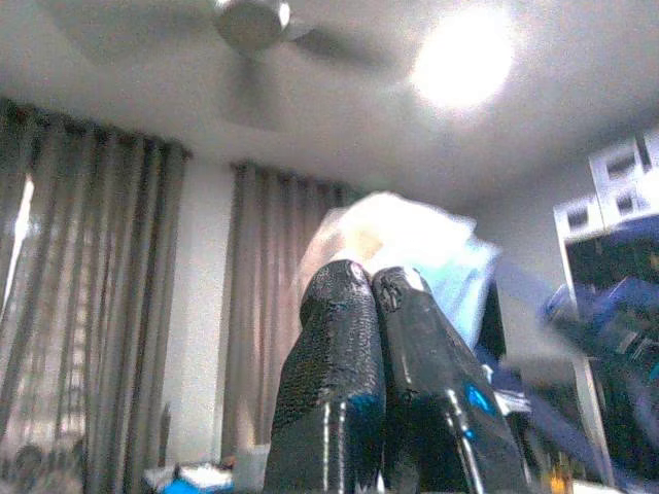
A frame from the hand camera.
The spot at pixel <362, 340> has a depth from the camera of 7cm.
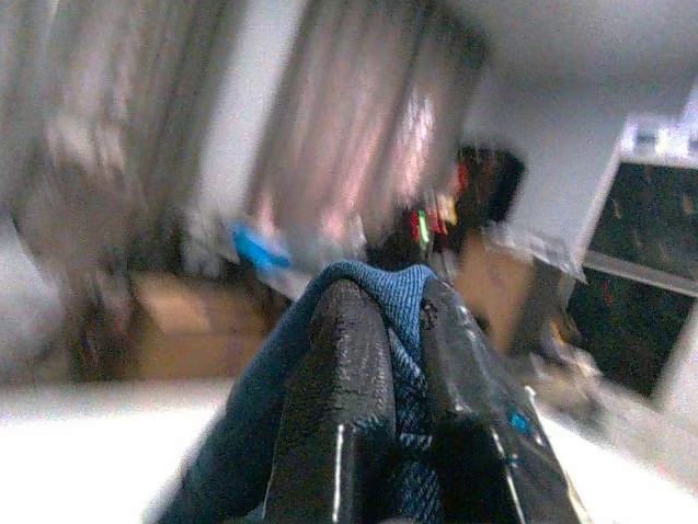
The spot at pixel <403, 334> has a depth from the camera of 7cm.
